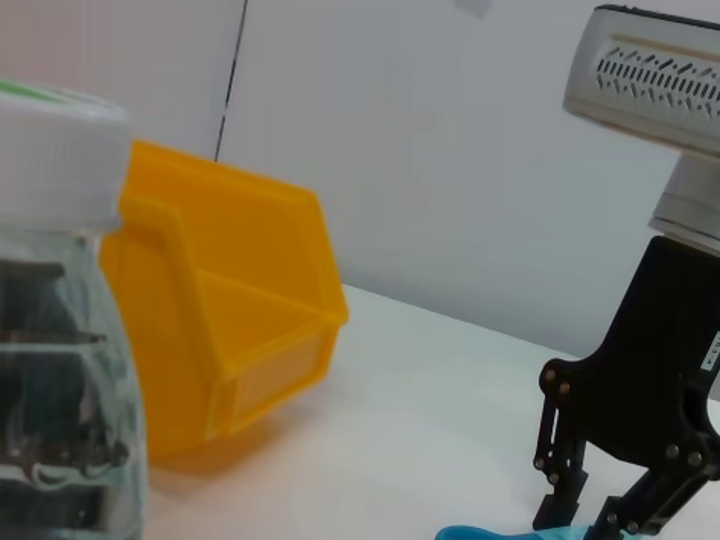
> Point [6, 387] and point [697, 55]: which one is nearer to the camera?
point [6, 387]
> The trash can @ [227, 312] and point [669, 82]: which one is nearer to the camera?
point [669, 82]
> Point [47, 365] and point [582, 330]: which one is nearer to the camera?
point [47, 365]
